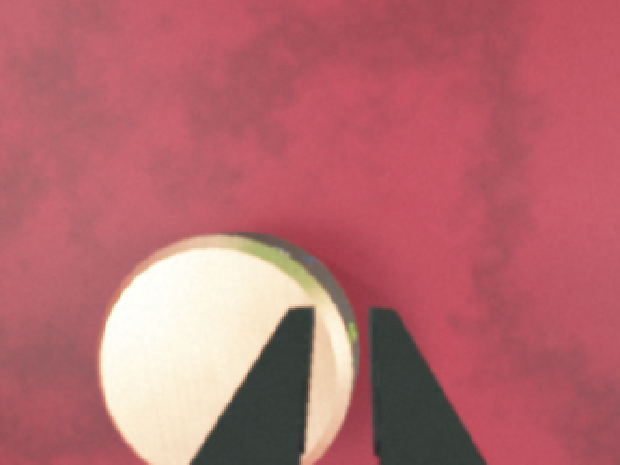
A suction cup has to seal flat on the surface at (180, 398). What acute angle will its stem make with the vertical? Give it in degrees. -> approximately 0°
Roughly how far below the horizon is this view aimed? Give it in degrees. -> approximately 80°
